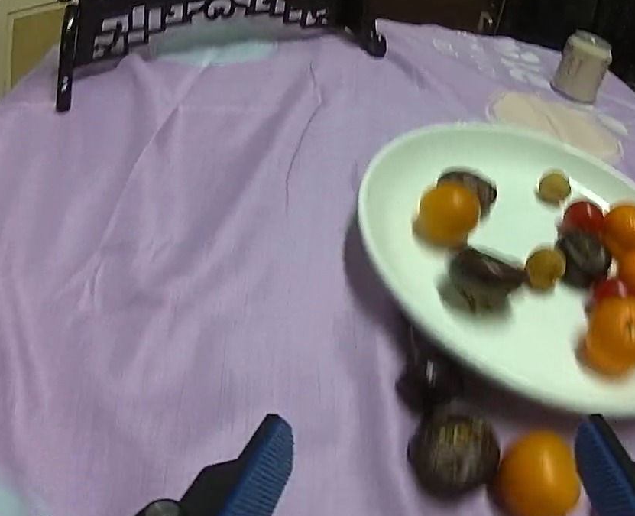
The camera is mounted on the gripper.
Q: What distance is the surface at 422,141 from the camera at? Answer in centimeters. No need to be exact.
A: approximately 33 centimeters
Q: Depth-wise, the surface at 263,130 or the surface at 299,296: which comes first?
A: the surface at 299,296
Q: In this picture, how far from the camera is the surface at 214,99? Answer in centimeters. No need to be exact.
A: approximately 43 centimeters
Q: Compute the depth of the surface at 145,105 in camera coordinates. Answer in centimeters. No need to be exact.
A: approximately 41 centimeters
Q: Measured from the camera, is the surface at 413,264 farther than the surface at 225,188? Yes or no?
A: no
